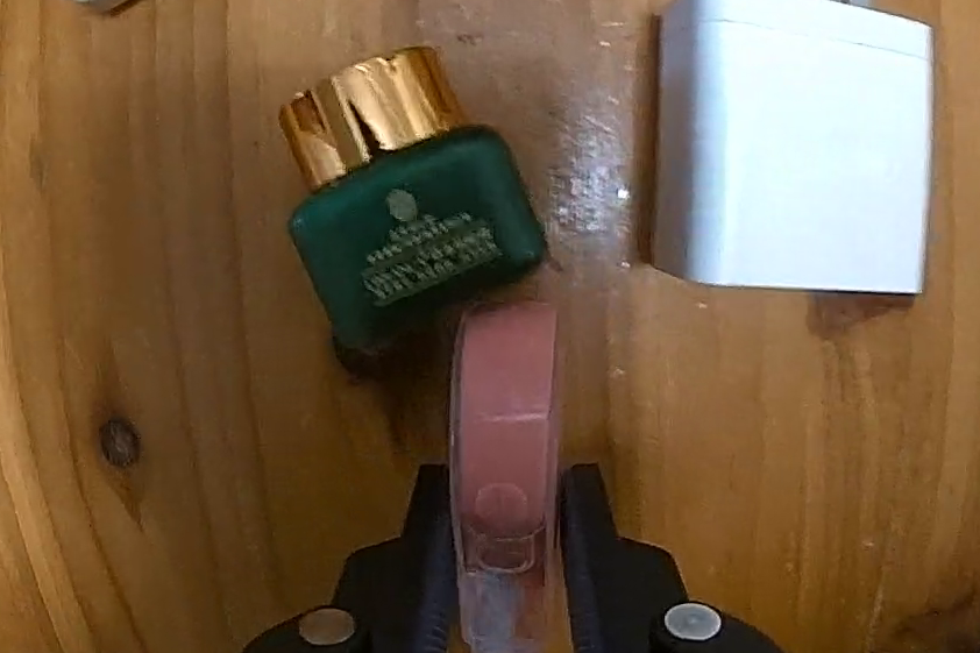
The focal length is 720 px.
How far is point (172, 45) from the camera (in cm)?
13.6
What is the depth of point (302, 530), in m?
0.155
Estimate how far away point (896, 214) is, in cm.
12.3
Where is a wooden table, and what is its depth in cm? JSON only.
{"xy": [41, 343], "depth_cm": 14.4}
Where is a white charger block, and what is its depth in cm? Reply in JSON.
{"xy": [788, 148], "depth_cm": 11.9}
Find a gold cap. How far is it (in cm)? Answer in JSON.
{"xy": [376, 111], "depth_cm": 10.8}
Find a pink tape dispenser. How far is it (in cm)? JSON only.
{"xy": [506, 446], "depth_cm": 10.3}
